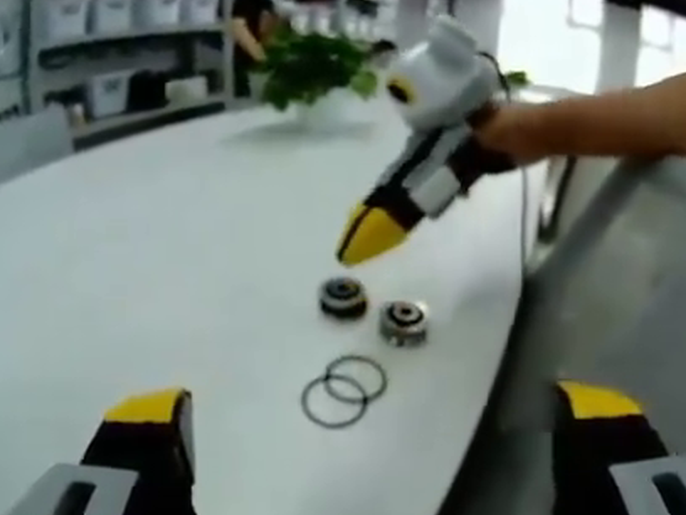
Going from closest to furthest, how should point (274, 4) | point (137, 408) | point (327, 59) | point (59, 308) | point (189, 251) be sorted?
point (137, 408) → point (59, 308) → point (189, 251) → point (327, 59) → point (274, 4)

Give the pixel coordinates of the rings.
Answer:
(345,391)

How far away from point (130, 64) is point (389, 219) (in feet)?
9.251

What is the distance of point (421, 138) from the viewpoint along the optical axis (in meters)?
0.279

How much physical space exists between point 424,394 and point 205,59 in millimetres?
3152

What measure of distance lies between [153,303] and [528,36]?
536.9 centimetres

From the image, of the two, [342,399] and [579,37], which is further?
[579,37]

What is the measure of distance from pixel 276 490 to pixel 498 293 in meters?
0.271

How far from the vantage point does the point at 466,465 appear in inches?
7.72

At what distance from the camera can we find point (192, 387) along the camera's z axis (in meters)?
0.235

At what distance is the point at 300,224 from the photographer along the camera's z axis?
460 millimetres

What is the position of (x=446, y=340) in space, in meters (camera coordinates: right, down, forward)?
(0.084, 0.070, 0.282)

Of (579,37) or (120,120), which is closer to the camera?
(120,120)

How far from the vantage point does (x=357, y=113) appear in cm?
123.7

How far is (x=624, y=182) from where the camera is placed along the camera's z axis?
0.256 metres

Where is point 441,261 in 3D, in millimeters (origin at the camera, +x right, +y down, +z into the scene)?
(109, 5, 387)

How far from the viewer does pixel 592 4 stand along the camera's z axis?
3019 mm

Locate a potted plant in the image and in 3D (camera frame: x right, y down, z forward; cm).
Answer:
(310,64), at (-8.6, -46.9, 78.7)

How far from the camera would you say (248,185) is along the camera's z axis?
0.580 m
